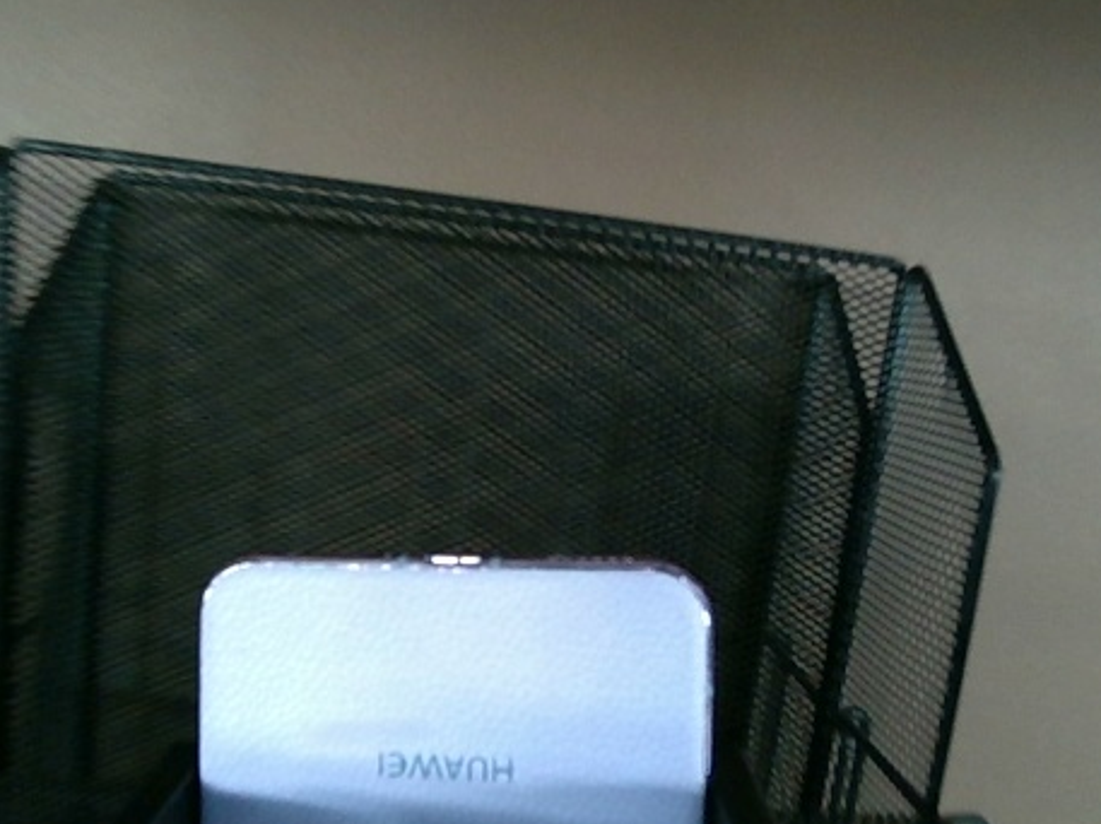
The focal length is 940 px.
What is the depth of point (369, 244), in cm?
30.6
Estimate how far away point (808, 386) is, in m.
0.328
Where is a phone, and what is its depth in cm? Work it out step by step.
Location: (454, 786)
Edge pixels: (201, 786), (707, 786)
Apparent span = 707 − 201 = 506 px
True span ≈ 7.6 cm
Distance = focal length × true span ÷ apparent span = 940 × 7.6 ÷ 506 = 14.1 cm
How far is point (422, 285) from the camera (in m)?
0.310
